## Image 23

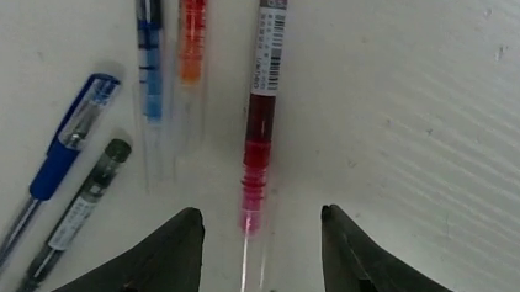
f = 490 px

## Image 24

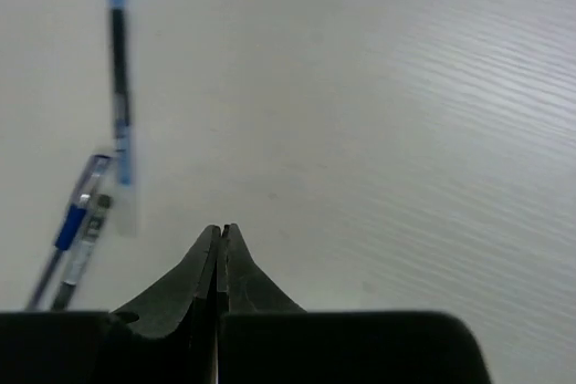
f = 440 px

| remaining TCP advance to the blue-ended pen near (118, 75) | 12.9cm |
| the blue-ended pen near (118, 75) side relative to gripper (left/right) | Left |
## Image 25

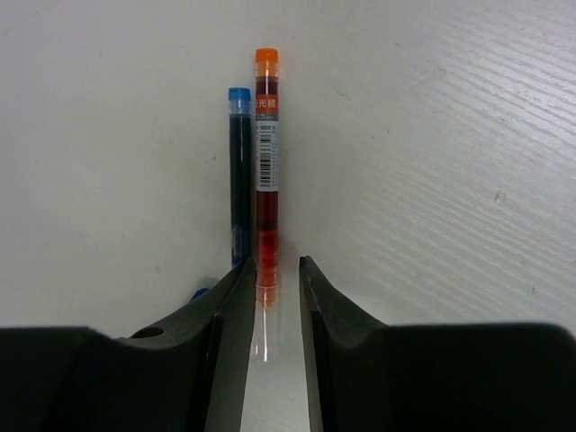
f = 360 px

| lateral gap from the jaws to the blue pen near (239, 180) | Left by 1.6cm |
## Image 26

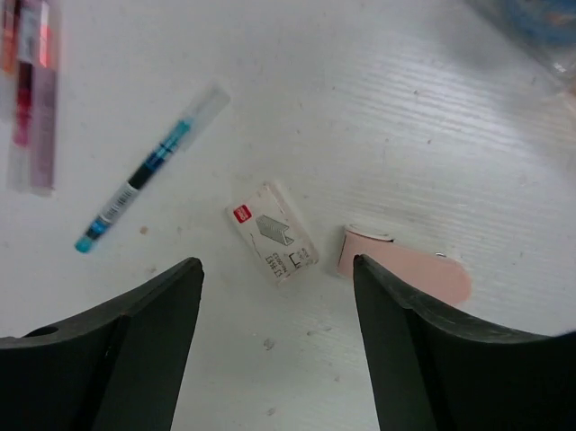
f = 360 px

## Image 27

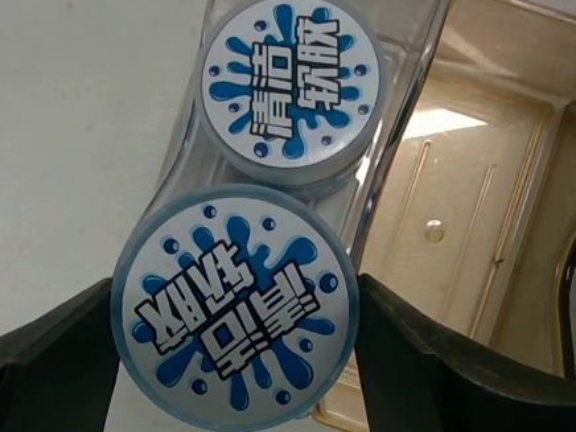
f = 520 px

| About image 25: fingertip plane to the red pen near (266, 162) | 3.1cm |
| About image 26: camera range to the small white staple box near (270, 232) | 20.1cm |
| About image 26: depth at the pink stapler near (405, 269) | 17.9cm |
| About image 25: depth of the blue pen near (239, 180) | 15.0cm |
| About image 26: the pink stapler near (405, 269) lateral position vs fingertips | Right by 6.4cm |
